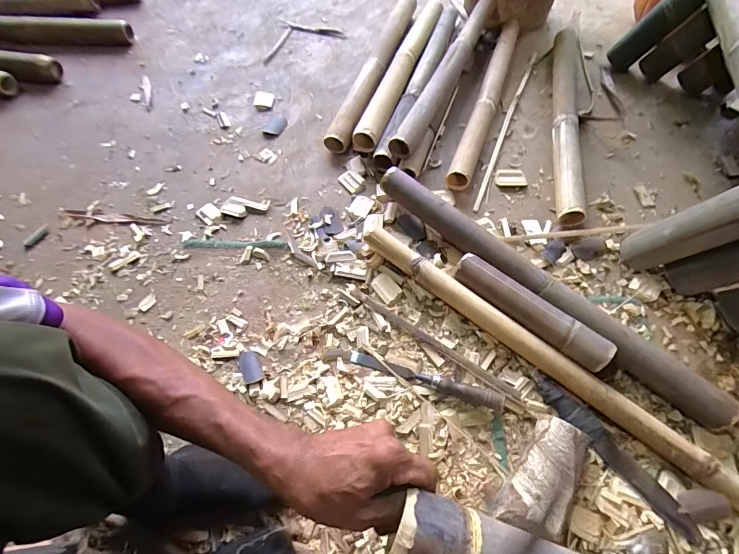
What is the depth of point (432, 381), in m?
0.568
